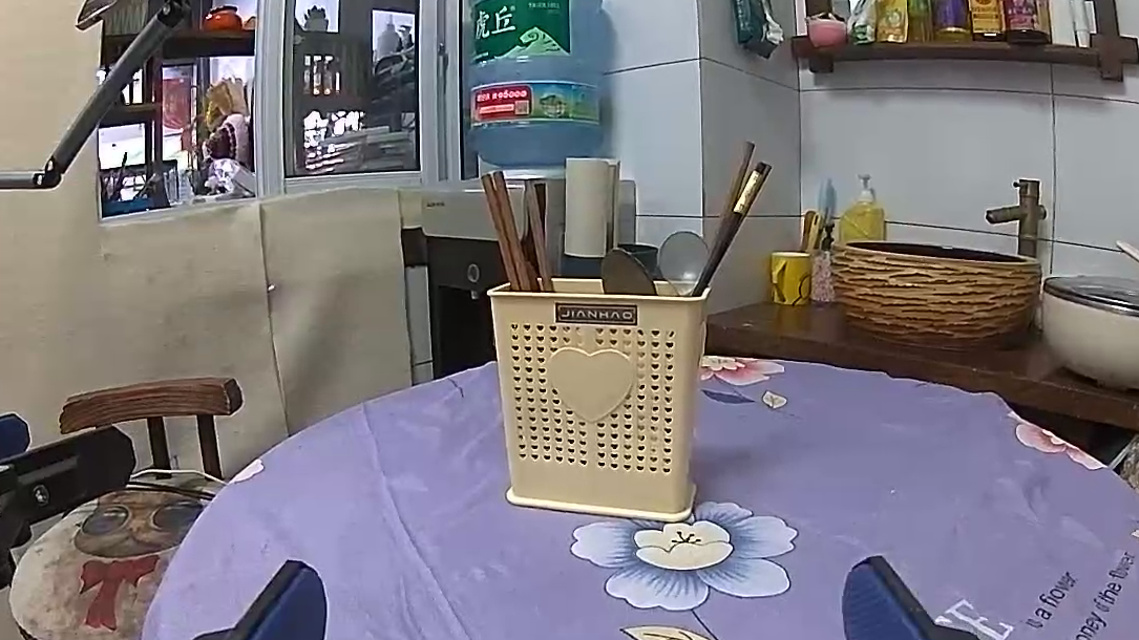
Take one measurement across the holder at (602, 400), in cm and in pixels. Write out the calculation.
Actual size ~ 12.9 cm
Edge pixels: (501, 390), (692, 404)
Apparent size = sqrt((692 - 501)**2 + (404 - 390)**2) = 192 px
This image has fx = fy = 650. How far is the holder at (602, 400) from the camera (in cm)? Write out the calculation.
Distance from the camera = focal length * actual size / apparent size = 650 * 12.9 / 192 = 43.7 cm
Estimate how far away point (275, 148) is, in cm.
105.4
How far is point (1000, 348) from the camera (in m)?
0.88
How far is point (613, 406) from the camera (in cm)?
42.1
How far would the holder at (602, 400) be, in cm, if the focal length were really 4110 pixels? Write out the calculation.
Distance from the camera = focal length * actual size / apparent size = 4110 * 12.9 / 192 = 276.1 cm
